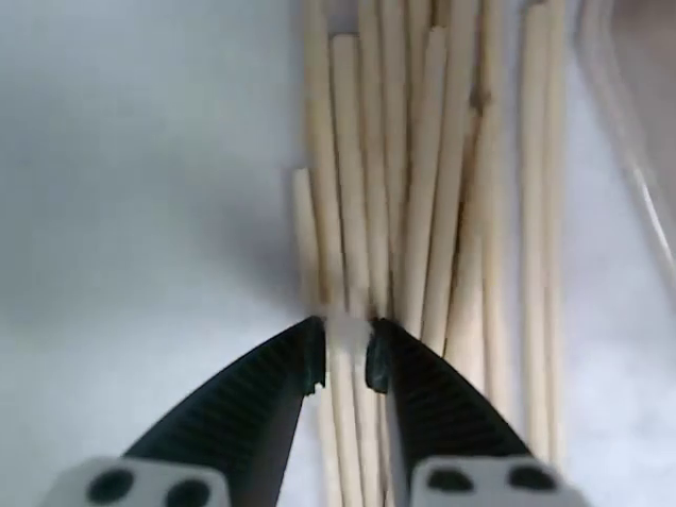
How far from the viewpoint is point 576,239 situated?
0.129 m

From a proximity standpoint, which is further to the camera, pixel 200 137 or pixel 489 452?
pixel 200 137

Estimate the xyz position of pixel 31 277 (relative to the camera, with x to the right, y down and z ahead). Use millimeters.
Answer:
(-81, 6, 128)

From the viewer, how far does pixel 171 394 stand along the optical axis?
14.0 cm

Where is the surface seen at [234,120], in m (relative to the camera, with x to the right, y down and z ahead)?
(-0.026, -0.033, 0.119)

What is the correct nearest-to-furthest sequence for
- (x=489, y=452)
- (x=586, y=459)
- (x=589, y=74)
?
(x=489, y=452)
(x=589, y=74)
(x=586, y=459)

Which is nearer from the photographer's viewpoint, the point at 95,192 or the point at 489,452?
the point at 489,452

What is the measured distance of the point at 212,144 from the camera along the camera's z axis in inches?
4.74

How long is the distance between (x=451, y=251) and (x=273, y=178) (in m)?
0.051

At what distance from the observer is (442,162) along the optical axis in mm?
122

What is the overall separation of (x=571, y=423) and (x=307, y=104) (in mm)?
122

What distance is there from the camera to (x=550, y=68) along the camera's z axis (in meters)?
0.113

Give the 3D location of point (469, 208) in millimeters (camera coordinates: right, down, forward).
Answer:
(35, -12, 126)

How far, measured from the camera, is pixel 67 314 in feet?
0.433

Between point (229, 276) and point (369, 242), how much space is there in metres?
0.039

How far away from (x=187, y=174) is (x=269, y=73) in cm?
3.2

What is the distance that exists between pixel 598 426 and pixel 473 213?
3.17 inches

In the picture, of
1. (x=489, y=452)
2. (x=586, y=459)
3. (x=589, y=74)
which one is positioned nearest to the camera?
(x=489, y=452)

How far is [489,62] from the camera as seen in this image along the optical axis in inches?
4.49

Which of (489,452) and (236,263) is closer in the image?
(489,452)

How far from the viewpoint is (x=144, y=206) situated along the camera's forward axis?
124 mm

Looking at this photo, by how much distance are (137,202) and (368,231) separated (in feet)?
0.197

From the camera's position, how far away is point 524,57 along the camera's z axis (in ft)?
0.372
